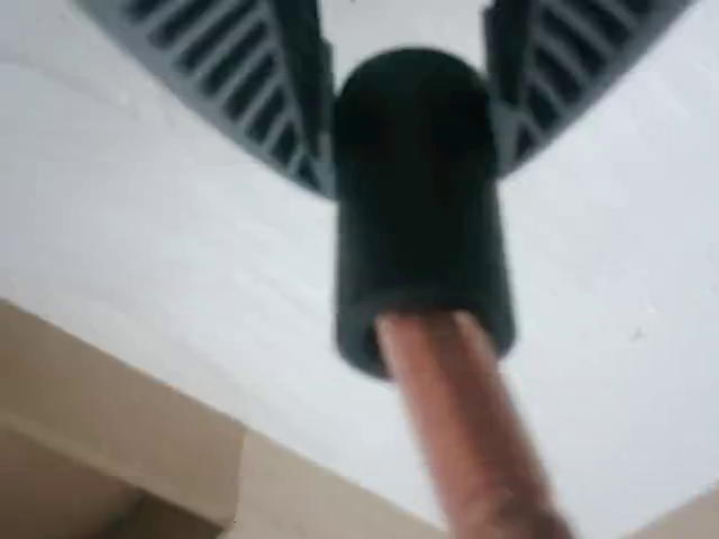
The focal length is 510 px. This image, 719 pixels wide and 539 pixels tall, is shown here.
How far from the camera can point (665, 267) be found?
269 millimetres

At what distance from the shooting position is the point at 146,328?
306 mm

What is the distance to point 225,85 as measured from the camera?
9.8 cm

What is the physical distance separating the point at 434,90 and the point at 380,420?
238 mm

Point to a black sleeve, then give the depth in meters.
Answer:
(416,203), 0.104 meters

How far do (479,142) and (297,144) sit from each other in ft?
0.137

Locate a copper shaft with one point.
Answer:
(472, 427)

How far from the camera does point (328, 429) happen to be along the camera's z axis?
31.7 cm

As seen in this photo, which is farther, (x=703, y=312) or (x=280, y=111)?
(x=703, y=312)

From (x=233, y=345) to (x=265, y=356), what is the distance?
2.1cm

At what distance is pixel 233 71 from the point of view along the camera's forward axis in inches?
3.86

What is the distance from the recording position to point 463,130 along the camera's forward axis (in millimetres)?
115

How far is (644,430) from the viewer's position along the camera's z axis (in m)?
0.275

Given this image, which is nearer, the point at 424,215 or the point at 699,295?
the point at 424,215

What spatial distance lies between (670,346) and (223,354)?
256 millimetres

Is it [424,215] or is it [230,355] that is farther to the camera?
[230,355]

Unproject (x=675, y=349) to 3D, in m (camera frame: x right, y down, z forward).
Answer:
(0.177, 0.048, 0.280)

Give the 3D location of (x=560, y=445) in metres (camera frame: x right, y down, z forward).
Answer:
(0.116, 0.103, 0.286)

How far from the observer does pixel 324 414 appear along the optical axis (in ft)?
1.040
